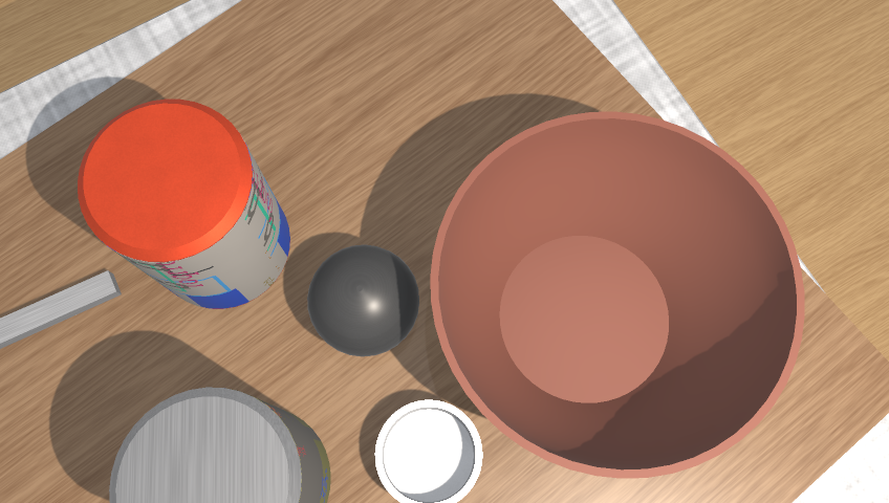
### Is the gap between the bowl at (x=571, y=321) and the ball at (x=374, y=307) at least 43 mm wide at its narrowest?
No.

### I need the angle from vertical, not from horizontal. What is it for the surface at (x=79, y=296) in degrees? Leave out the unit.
90

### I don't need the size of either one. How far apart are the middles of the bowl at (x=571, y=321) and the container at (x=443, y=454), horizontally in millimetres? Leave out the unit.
110

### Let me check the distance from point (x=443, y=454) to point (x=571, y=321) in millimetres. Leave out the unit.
97

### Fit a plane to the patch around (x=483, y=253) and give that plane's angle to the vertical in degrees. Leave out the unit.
27

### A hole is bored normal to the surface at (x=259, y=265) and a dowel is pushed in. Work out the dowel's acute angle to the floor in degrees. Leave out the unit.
0

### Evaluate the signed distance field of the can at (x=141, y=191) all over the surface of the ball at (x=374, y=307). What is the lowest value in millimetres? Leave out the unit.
23

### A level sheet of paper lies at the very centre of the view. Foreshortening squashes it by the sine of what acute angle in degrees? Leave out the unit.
75

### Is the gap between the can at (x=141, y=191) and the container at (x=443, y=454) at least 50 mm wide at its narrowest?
Yes.

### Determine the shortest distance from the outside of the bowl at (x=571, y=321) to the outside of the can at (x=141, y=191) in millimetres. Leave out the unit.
81

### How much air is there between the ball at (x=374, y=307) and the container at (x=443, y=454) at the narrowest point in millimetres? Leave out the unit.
28

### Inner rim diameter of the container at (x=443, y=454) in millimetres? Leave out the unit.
46

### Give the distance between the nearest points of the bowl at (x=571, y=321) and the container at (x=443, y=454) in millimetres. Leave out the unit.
22

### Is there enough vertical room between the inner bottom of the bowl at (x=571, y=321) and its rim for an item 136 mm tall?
No.

